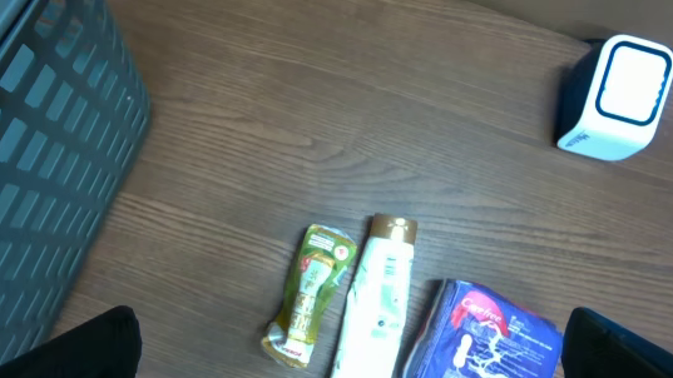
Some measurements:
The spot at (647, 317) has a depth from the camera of 468 mm.
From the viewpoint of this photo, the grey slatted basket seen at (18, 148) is 245 mm away.
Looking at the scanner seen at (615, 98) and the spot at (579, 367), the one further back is the scanner seen at (615, 98).
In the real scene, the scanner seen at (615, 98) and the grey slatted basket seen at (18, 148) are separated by 547 mm, point to point.
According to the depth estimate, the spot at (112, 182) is 390 mm from the camera.
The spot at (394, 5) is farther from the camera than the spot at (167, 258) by 91 mm.
